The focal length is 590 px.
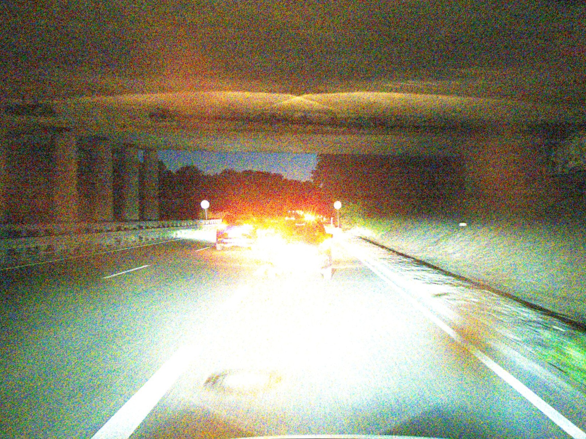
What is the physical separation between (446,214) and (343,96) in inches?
764

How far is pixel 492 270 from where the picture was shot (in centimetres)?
1815

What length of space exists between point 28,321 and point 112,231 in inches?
941

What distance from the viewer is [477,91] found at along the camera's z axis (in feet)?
64.2

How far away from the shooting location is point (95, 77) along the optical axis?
17569 millimetres

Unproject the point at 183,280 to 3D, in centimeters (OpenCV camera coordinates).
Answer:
(-275, 145, 1499)

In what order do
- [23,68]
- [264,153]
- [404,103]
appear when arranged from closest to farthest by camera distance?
1. [23,68]
2. [404,103]
3. [264,153]

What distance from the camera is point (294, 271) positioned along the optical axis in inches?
537

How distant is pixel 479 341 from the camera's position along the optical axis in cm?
753

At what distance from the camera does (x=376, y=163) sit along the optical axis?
71.5 metres

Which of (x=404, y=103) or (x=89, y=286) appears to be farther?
(x=404, y=103)

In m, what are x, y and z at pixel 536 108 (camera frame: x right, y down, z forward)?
(9.82, -4.29, 23.53)

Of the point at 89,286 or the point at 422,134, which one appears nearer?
the point at 89,286

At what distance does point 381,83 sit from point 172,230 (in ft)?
81.1

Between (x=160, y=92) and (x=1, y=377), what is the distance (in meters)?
15.3

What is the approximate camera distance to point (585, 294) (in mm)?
12075

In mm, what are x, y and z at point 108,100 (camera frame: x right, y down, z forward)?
(-6828, -4204, 22189)

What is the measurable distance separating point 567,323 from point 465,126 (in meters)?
23.7

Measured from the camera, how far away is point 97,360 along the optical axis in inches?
253

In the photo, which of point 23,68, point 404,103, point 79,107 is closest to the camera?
point 23,68

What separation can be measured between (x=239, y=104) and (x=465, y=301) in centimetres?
1484

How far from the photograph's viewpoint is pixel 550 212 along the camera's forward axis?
21.5m

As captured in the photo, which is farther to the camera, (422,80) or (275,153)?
(275,153)
